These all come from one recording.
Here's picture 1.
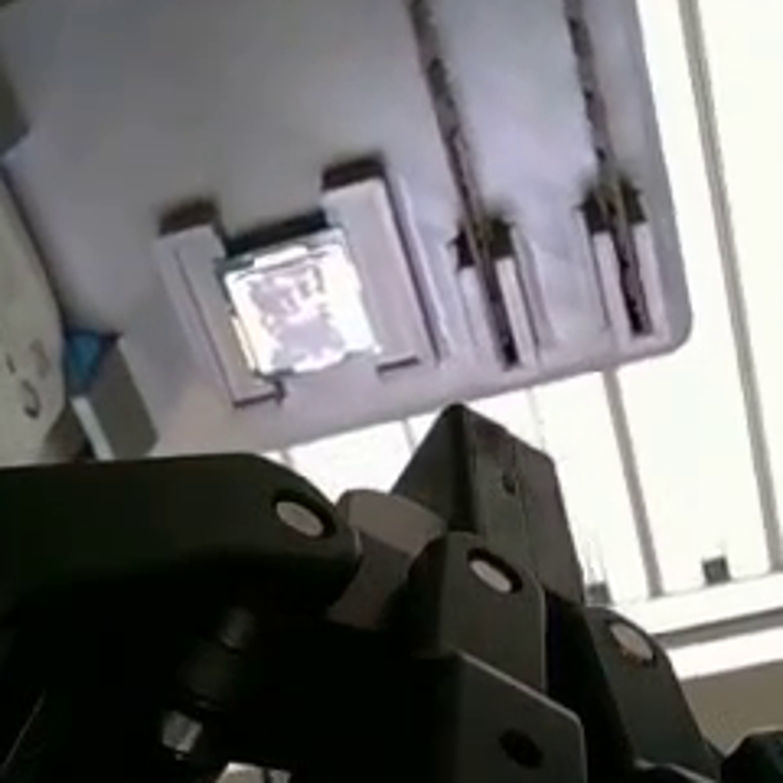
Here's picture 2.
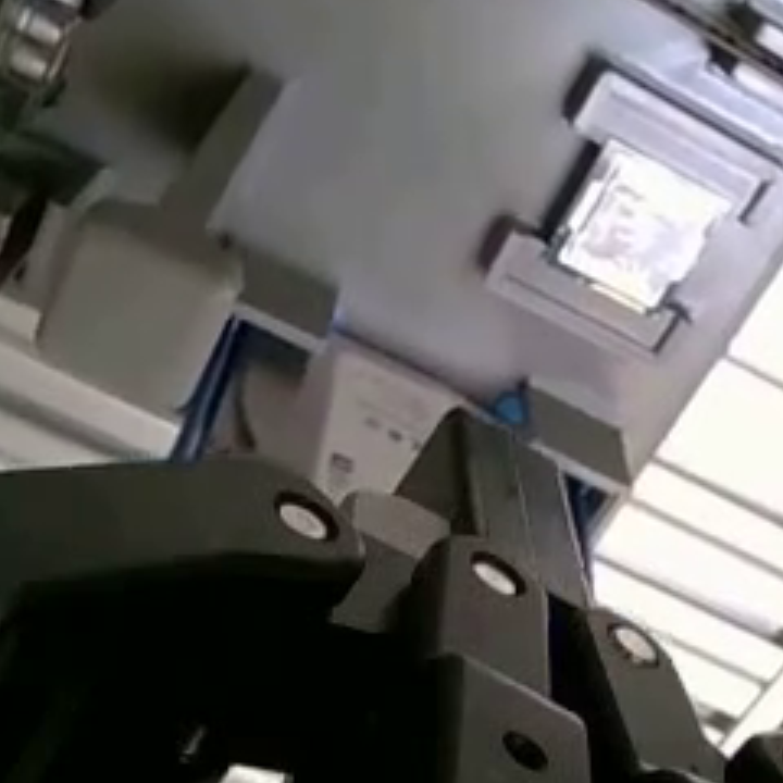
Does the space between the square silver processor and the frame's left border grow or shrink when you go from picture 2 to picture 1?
shrink

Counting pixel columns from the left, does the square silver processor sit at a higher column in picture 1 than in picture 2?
no

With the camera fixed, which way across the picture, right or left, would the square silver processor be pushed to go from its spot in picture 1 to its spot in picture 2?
right

